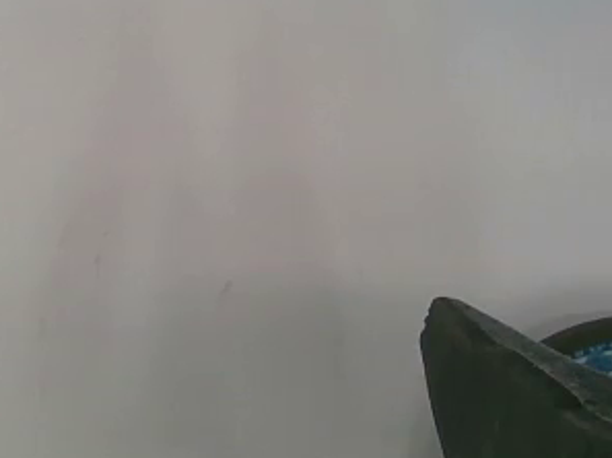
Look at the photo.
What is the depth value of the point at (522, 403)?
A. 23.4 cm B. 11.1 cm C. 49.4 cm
B
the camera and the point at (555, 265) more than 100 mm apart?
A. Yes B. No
A
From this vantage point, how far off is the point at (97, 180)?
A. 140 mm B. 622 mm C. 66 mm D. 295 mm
D
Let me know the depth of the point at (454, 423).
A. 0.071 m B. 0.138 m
B
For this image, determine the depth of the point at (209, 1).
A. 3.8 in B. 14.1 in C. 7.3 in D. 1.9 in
B
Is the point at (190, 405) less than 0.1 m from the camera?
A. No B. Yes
A
